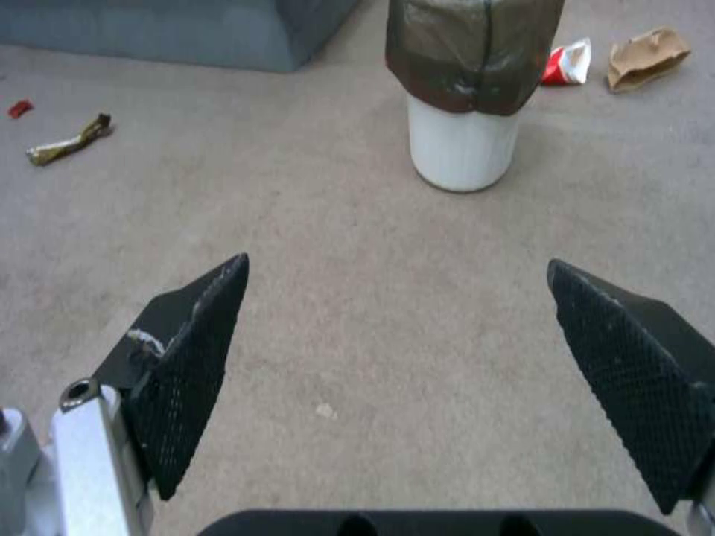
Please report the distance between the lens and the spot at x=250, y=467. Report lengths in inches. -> Approx. 17 inches.
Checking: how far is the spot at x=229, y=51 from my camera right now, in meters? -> Approx. 1.10 meters.
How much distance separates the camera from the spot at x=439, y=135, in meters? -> Approx. 0.63 meters.
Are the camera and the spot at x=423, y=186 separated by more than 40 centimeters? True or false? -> True.
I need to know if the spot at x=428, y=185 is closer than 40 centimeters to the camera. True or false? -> False.
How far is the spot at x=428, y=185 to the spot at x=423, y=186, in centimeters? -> Approx. 1 centimeter.
